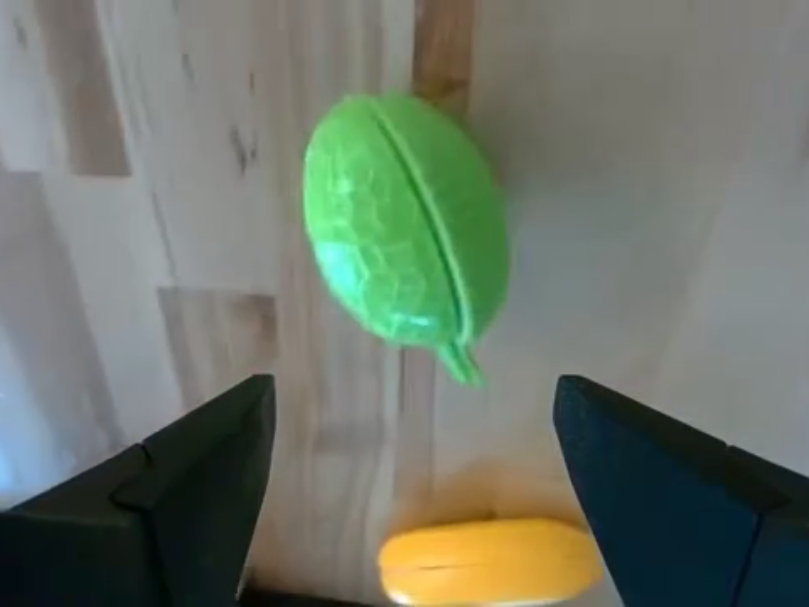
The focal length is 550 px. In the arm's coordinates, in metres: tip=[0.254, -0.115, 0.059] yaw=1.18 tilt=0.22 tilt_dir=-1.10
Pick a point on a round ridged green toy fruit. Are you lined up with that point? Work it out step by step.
Round ridged green toy fruit: at (405, 240)
Spot straight below the gripper: (436, 334)
Offset right in the picture ≈ -0.008 m
Offset up in the picture ≈ 0.024 m
Picture right, in the arm's axes = (cos(yaw), sin(yaw)) = (cos(1.18), sin(1.18)) = (0.381, 0.925)
Picture up, in the arm's axes = (-sin(yaw), cos(yaw)) = (-0.925, 0.381)
Move = offset right × picture right + offset up × picture up = -0.008 × (0.381, 0.925) + 0.024 × (-0.925, 0.381) = (-0.025, 0.002) m
Target = tip + move = (0.254, -0.115) + (-0.025, 0.002) = (0.229, -0.113) m
Distance to move = √((-0.025)² + 0.002²) = 0.025 m
Lined up (within 0.02 m)? 0.025 ≥ 0.02, so no
